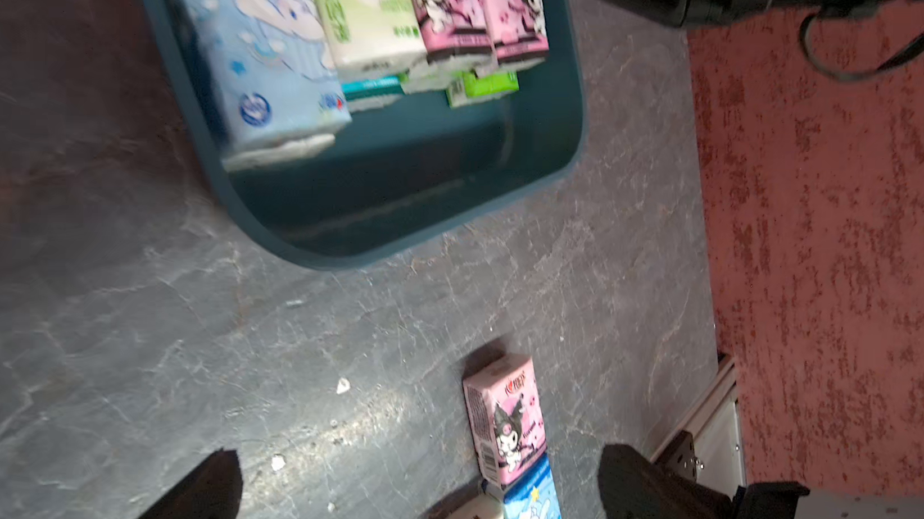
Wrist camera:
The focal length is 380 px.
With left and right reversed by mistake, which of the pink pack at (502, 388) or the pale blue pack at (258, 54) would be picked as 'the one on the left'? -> the pink pack
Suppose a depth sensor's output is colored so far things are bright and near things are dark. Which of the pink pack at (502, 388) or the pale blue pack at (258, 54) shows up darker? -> the pale blue pack
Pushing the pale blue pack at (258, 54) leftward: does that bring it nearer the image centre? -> no
